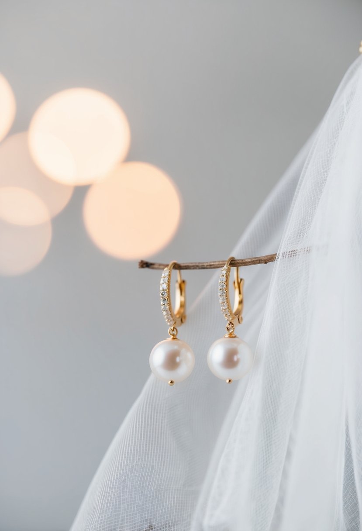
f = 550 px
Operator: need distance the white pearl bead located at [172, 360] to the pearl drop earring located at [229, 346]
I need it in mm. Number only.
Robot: 13
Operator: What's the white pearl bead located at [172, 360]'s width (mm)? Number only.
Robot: 10
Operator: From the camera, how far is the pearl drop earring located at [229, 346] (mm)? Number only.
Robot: 121
